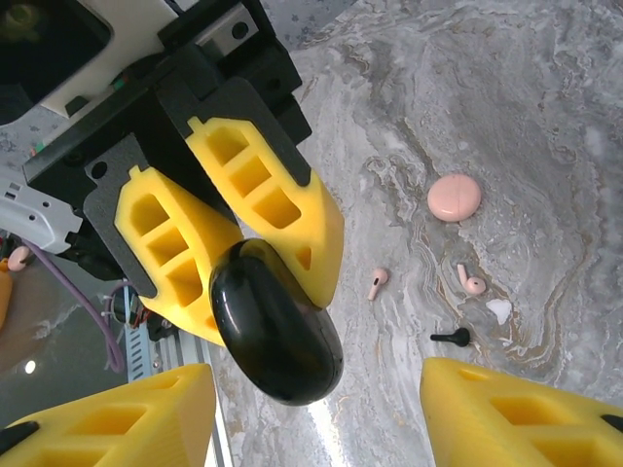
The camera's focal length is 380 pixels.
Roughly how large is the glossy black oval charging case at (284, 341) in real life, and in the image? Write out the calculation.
True span ≈ 4.4 cm
Endpoints: (218, 264), (329, 392)
Span in pixels = √((329 − 218)² + (392 − 264)²) = 169 px
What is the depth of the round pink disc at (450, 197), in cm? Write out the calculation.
True span ≈ 4.8 cm
Endpoints: (427, 197), (480, 197)
Span in pixels = 480 − 427 = 53 px
Distance from the camera = focal length × true span / span in pixels = 380 × 4.8 / 53 = 34.4 cm
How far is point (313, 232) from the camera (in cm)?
10.7
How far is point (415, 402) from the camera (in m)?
0.32
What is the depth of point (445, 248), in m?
0.37
